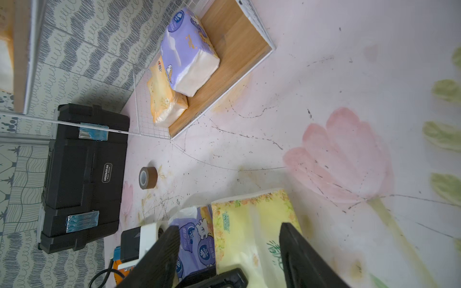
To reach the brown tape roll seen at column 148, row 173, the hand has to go left.
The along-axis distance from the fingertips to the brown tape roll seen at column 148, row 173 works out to 28.2cm.
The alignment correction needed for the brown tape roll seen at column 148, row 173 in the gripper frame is 21.6cm to the left and 17.5cm down.
